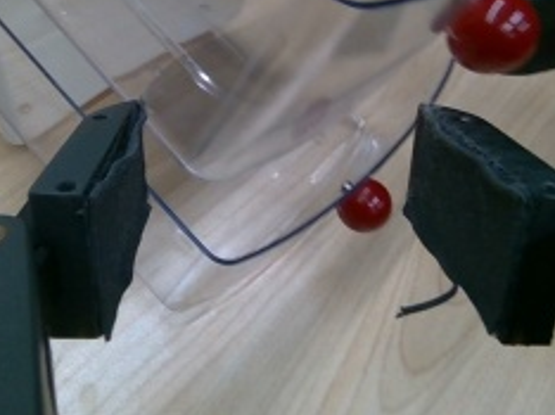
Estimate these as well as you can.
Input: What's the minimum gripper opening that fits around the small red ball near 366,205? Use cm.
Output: 1.7 centimeters.
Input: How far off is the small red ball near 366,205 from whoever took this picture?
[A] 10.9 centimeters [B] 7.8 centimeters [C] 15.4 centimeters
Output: [C]
